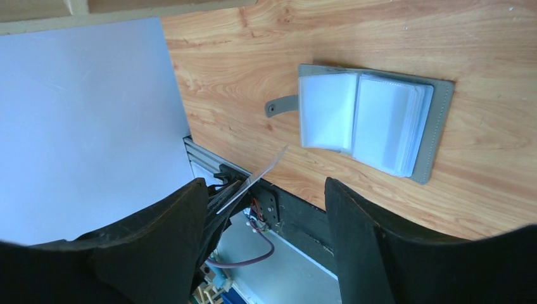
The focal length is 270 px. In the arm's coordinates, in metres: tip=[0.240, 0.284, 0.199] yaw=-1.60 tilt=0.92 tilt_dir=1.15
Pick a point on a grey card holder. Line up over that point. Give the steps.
Grey card holder: at (282, 104)
Where the gripper would land: (409, 103)
Offset right in the picture: about -0.142 m
Offset up in the picture: about -0.041 m
Picture right, in the arm's axes = (cos(yaw), sin(yaw)) = (cos(-1.60), sin(-1.60)) = (-0.029, -1.000)
Picture up, in the arm's axes = (-sin(yaw), cos(yaw)) = (1.000, -0.029)
Move = offset right * picture right + offset up * picture up = -0.142 * (-0.029, -1.000) + (-0.041) * (1.000, -0.029) = (-0.037, 0.143) m
New position = tip + move = (0.240, 0.284) + (-0.037, 0.143) = (0.203, 0.427) m
Length of the move = sqrt((-0.037)^2 + 0.143^2) = 0.148 m
Lined up before moving (within 0.02 m)? 0.148 >= 0.02, so no
